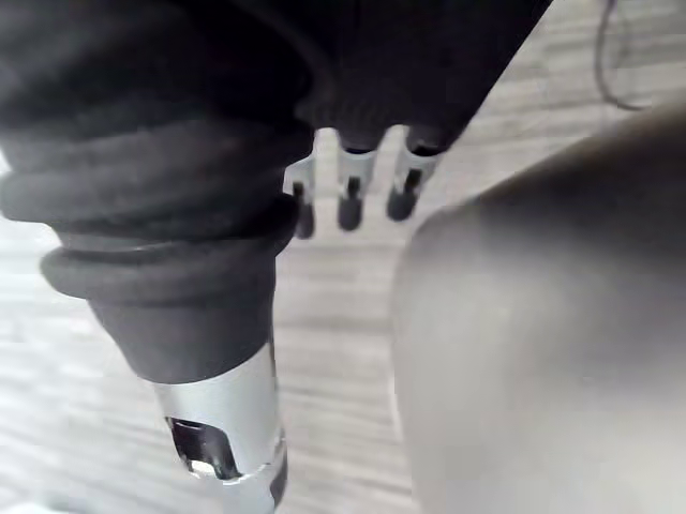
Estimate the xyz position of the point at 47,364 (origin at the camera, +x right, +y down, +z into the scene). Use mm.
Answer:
(-728, 249, 809)

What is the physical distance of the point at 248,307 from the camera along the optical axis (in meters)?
0.063

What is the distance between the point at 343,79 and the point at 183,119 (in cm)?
3.4

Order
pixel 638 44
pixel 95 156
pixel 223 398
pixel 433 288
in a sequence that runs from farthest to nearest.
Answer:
pixel 638 44 → pixel 433 288 → pixel 223 398 → pixel 95 156

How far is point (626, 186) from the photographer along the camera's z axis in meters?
0.107

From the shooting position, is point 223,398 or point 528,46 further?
point 528,46

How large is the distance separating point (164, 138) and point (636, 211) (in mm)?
134

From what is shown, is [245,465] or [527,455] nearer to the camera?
[245,465]

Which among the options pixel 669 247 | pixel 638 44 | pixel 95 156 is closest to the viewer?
pixel 95 156

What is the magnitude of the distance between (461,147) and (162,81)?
0.597 metres

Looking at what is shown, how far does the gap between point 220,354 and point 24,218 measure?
4.0cm

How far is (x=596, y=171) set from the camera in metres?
0.117

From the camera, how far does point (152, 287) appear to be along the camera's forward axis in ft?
0.177

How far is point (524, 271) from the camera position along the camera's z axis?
0.383 feet

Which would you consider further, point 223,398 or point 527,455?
point 527,455

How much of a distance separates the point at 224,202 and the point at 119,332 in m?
0.037

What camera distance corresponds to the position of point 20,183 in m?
0.047

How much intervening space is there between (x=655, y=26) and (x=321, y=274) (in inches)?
26.70

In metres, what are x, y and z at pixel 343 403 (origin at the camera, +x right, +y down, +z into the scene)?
(0.017, 0.239, 0.565)

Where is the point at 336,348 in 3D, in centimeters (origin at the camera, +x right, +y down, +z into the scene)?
(0.4, 14.6, 57.9)

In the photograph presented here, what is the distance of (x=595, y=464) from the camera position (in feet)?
0.298

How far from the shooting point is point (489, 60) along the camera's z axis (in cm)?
6.9

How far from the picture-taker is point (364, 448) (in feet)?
1.789
